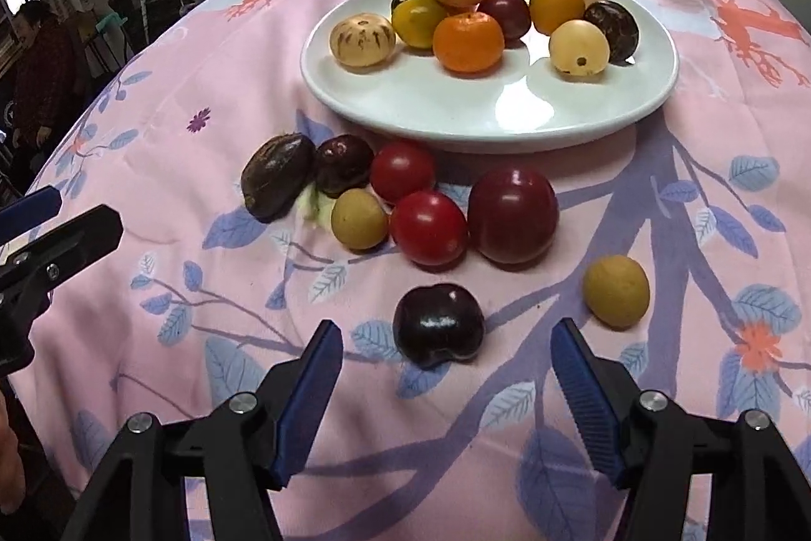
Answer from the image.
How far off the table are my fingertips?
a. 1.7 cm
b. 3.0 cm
a.
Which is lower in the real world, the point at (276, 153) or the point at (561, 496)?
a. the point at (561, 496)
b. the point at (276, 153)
a.
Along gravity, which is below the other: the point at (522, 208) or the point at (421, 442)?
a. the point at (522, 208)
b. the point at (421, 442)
b.
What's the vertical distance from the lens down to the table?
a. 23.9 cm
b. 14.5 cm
b.
